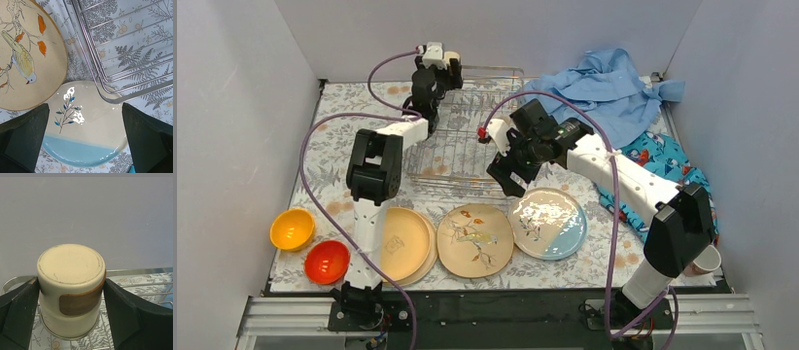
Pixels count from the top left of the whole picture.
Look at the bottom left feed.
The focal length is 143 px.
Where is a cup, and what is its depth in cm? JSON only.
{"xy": [70, 271], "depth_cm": 11.7}
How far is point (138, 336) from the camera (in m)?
0.068
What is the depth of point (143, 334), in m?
0.064
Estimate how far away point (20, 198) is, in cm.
19.0
